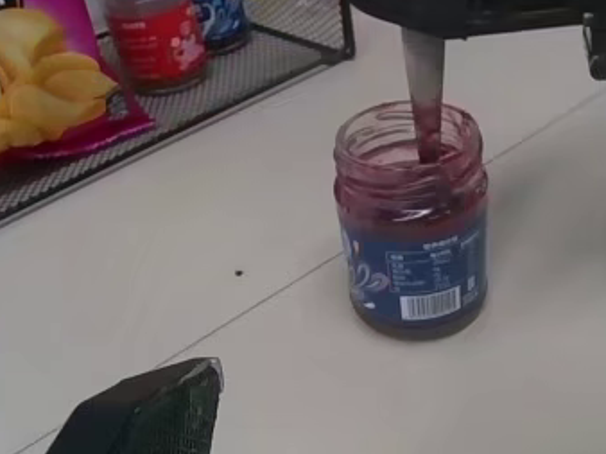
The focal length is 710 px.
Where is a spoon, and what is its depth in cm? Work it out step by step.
Position in the image: (424, 90)
Opposite edges: (422, 34), (436, 159)
Size in the image = sqrt((436 - 422)**2 + (159 - 34)**2) = 126 px
Physical size ~ 4.2 cm
Distance from the camera = focal length * physical size / size in the image = 710 * 4.2 / 126 = 23.7 cm
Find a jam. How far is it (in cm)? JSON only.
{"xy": [413, 228], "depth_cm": 25.2}
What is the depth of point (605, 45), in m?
0.217
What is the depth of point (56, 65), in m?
0.374
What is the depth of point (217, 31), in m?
0.509
